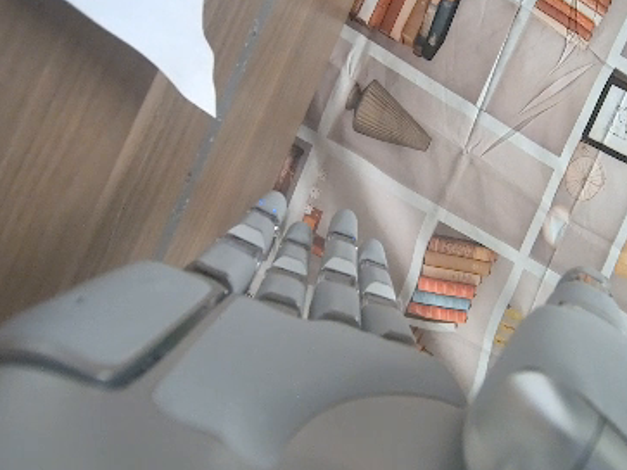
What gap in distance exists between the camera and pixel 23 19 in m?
0.138

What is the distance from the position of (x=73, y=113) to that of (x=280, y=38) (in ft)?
0.702

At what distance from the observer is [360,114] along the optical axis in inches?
22.03

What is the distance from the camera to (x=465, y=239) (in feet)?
1.831

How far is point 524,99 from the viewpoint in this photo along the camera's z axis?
1.749 feet

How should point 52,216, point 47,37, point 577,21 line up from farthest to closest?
point 577,21
point 52,216
point 47,37

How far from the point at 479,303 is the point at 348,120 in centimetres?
32.7

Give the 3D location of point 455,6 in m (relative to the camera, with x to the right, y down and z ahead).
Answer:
(0.211, -0.315, 0.536)

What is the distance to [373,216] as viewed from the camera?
564 millimetres

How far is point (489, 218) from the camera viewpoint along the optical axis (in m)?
0.552

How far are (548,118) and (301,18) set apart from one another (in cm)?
40.4

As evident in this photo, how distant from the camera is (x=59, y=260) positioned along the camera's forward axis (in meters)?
0.205

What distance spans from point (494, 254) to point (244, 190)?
0.379 metres

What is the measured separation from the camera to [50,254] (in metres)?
0.198

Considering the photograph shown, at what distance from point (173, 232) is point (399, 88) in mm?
388

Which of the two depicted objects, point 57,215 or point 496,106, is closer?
point 57,215

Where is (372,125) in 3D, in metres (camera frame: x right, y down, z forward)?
(0.090, -0.150, 0.559)

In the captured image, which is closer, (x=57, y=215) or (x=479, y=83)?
(x=57, y=215)

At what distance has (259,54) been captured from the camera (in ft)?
1.046

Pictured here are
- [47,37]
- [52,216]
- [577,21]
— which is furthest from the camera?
[577,21]

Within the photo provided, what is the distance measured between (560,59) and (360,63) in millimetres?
308

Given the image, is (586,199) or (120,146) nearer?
(120,146)

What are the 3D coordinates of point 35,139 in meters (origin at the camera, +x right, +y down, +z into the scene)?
(-0.097, -0.032, 0.162)
